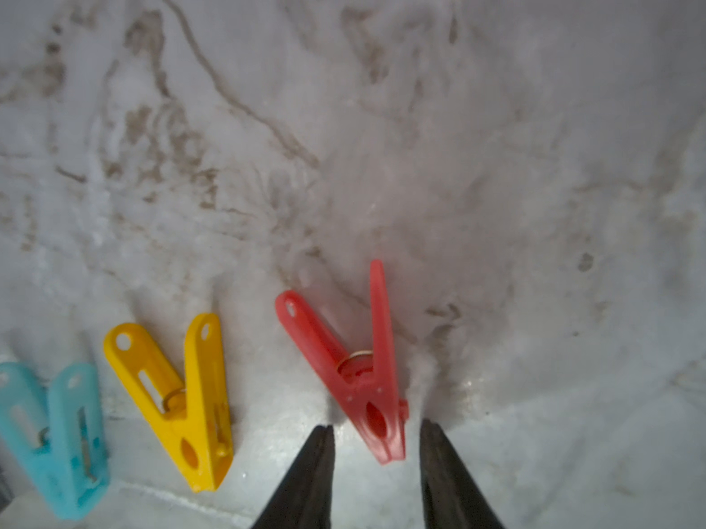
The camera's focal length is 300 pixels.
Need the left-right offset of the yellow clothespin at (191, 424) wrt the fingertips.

57 millimetres left.

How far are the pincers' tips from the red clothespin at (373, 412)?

15 millimetres.

